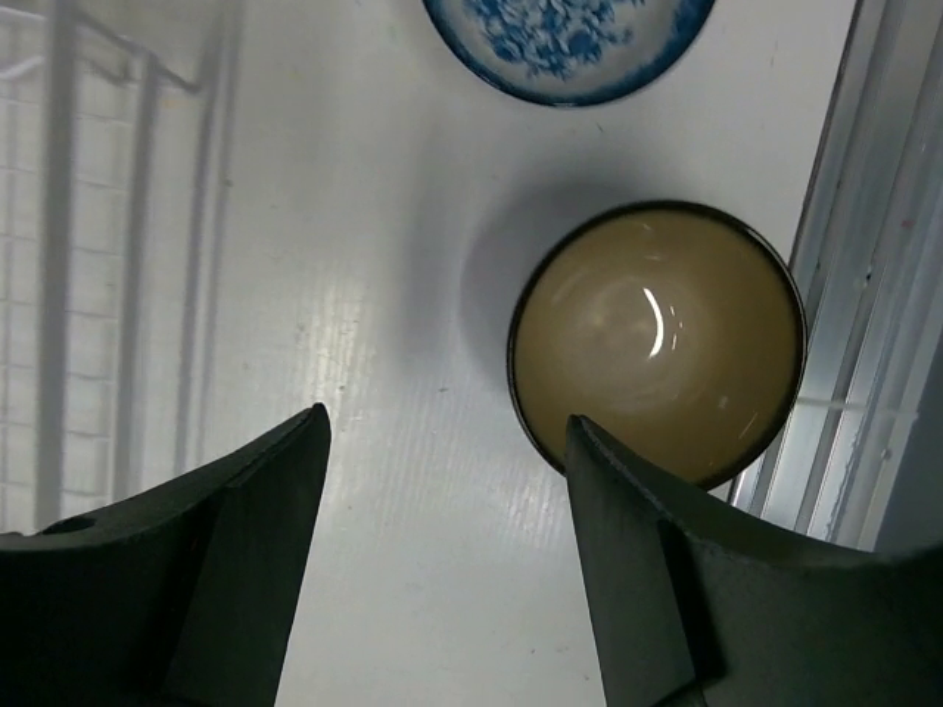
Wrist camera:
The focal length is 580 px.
Operator: how far is the hand from the blue bowl located at 548,52 at the finger tips
Give it in inches. Answer in a sentence.
Robot: The blue bowl located at 548,52 lies roughly 7.7 inches from the fingertips.
Operator: how far is the hand from the tan bowl located at 659,323 at the finger tips
Give it in inches. Answer in a sentence.
Robot: The tan bowl located at 659,323 lies roughly 6.8 inches from the fingertips.
Operator: how far is the hand from the dish rack located at 115,89 at the finger tips
Give it in inches. Answer in a sentence.
Robot: The dish rack located at 115,89 lies roughly 9.4 inches from the fingertips.
